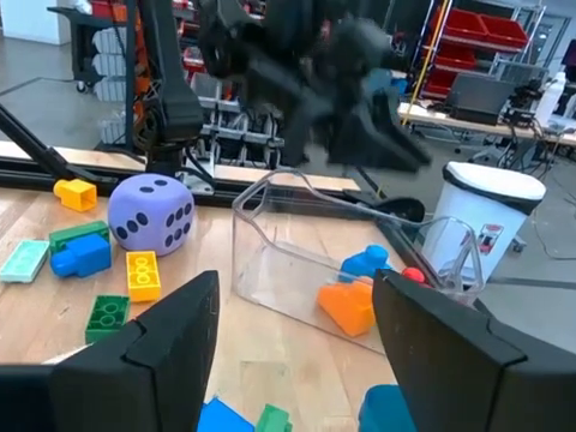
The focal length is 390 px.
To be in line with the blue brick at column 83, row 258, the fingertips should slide twenty centimetres to the left.
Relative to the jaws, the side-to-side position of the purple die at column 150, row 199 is fourteen centimetres to the left.
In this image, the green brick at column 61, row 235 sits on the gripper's left.
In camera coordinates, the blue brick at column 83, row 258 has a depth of forty-two centimetres.
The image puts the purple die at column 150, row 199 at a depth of forty-five centimetres.
